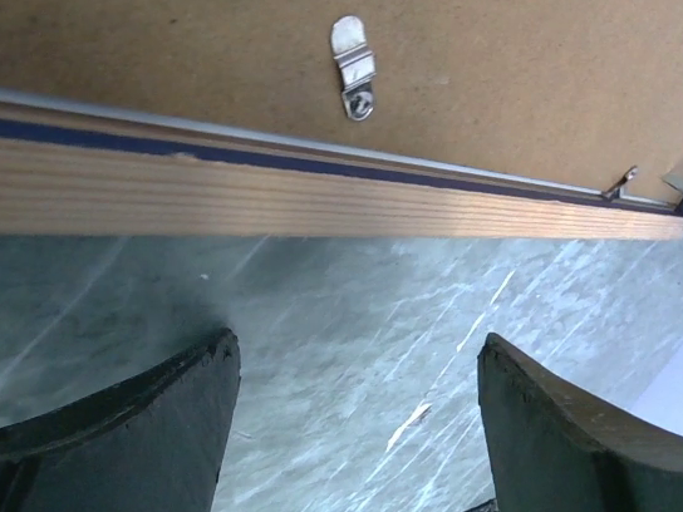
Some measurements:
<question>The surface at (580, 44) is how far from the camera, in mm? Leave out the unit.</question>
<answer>156</answer>
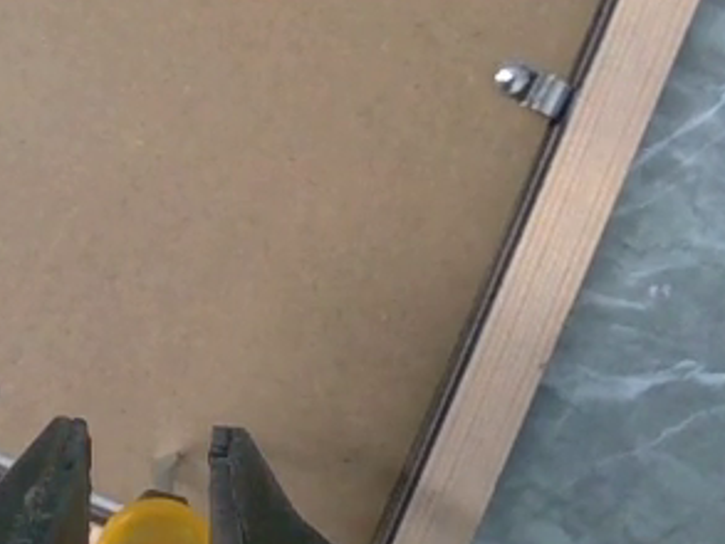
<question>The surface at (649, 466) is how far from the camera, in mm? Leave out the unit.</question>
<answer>246</answer>
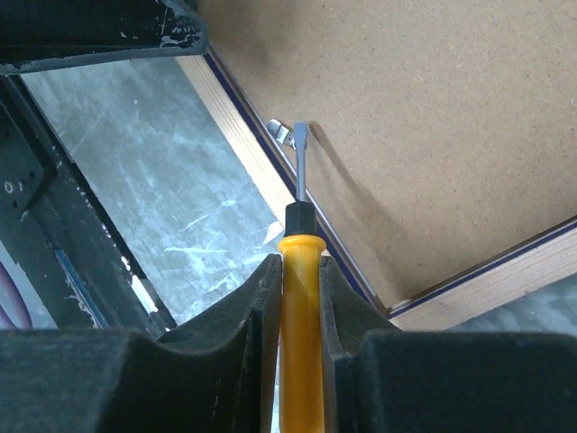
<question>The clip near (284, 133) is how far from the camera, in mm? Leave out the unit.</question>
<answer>196</answer>
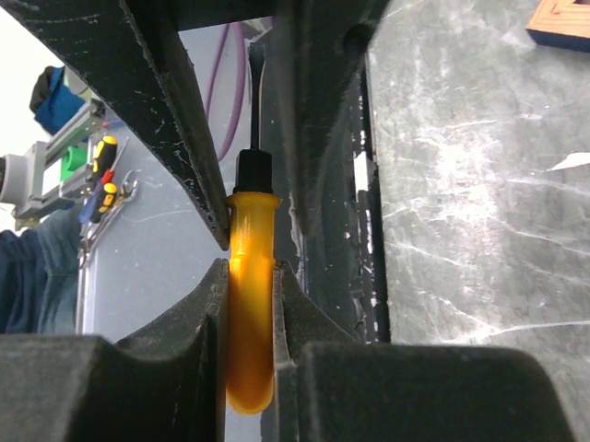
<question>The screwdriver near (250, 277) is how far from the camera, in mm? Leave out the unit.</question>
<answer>124</answer>
